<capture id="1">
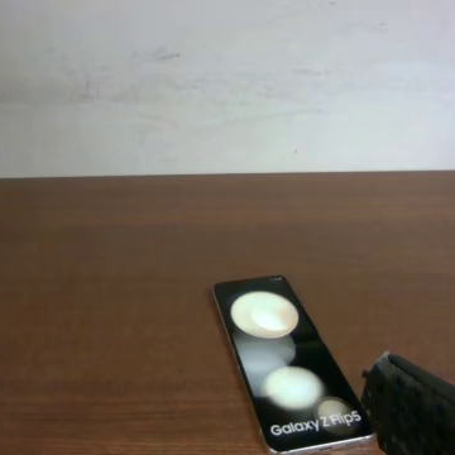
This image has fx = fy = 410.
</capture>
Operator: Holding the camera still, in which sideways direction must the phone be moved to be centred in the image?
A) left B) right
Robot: A)
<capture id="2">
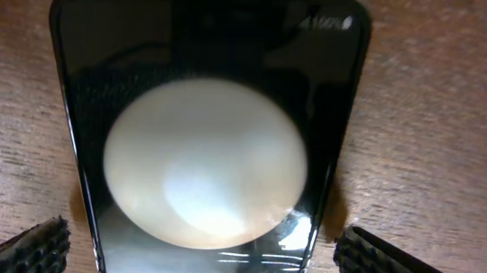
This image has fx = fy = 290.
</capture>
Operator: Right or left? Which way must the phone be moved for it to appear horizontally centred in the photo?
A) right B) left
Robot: A)
